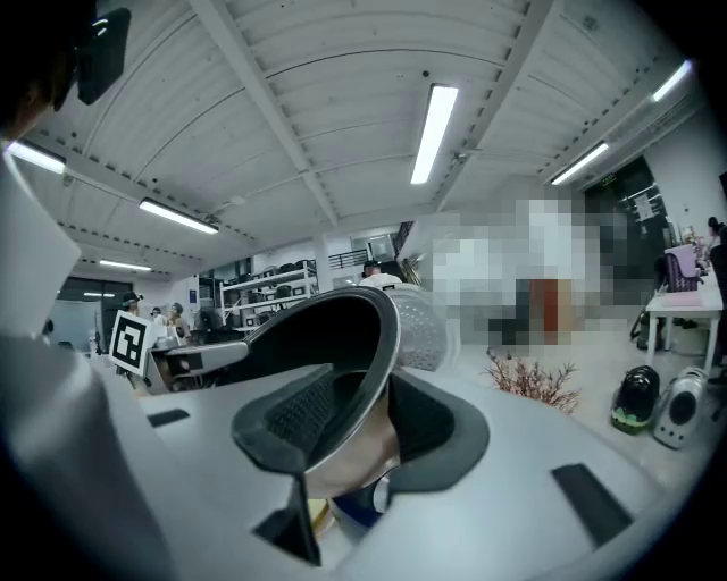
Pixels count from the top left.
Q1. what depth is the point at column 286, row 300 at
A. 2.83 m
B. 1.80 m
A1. A

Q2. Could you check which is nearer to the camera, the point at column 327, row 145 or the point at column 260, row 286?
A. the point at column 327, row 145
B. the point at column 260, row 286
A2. A

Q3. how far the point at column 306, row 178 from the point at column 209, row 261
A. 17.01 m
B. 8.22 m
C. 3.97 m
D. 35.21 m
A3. C

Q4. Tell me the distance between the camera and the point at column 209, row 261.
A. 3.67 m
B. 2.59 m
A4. A

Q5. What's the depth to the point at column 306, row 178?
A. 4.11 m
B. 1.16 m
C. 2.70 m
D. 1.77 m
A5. D

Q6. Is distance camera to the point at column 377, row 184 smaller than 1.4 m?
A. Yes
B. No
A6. B

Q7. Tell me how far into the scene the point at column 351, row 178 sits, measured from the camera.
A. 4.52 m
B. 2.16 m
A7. B

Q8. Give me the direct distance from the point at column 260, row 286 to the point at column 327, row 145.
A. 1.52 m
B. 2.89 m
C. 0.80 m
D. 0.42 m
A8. B

